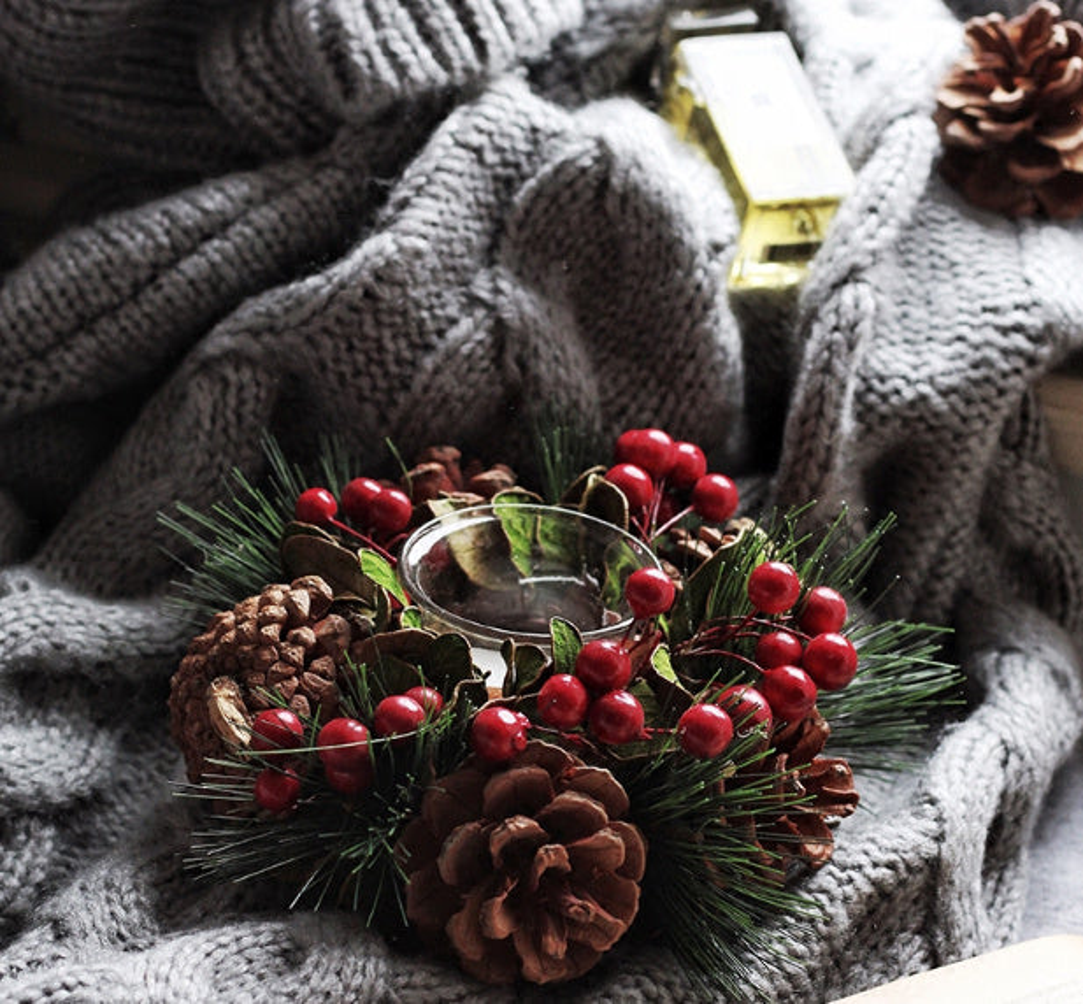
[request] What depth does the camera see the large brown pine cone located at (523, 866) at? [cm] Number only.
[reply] 46.0
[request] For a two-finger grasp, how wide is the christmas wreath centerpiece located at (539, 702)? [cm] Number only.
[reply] 17.4
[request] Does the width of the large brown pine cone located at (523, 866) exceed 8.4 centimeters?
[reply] Nope
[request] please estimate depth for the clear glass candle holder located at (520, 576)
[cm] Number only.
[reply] 52.6
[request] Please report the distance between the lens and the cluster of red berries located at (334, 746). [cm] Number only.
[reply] 46.5
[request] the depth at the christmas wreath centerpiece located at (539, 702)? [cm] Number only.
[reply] 47.2
